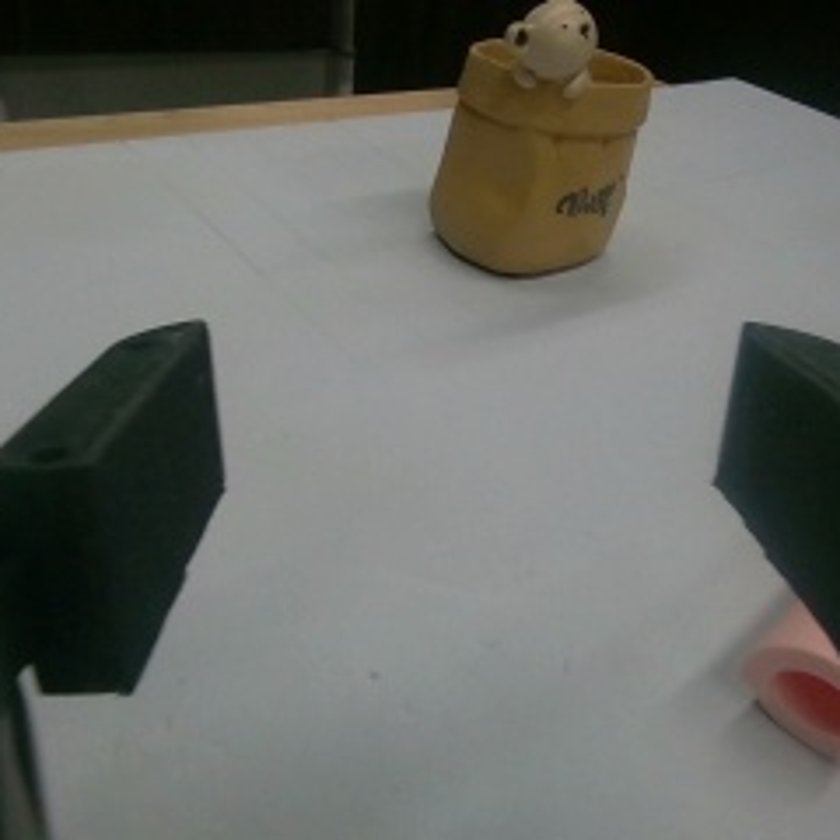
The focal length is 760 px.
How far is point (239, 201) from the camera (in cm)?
34.4
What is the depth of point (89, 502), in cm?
7.2
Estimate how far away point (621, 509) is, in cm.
21.5
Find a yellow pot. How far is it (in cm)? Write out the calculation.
Location: (537, 152)
Edge pixels: (507, 274), (556, 84)
Size in pixels = √((556 - 507)² + (274 - 84)²) = 196 px
Actual size ≈ 7.4 cm
Depth = focal length · actual size / size in pixels = 760 · 7.4 / 196 = 28.7 cm
